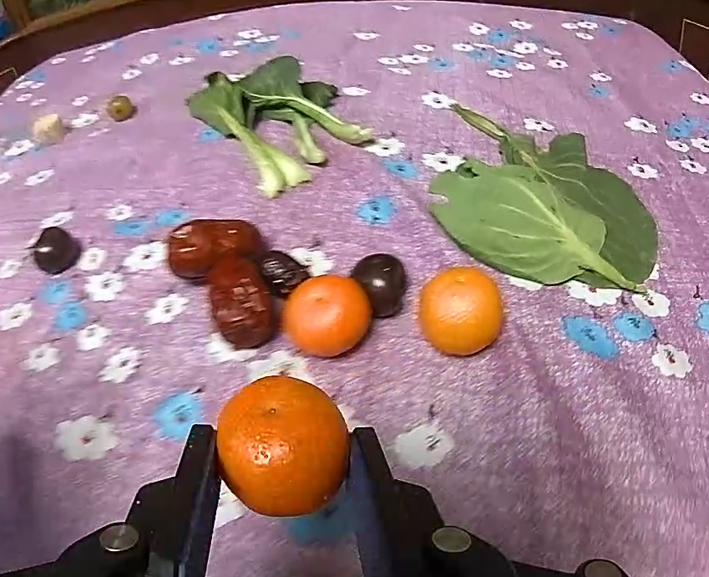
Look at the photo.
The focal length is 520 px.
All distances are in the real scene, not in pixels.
- need distance the point at (76, 380) to the point at (354, 346)
- Estimated: 12.9 cm.
- Say whether the point at (663, 169) is located less than 10 cm from the camera that shot this. (yes/no)
- No
- Does the point at (99, 104) or the point at (644, 479) sit farther from the camera?
- The farther one is the point at (99, 104).
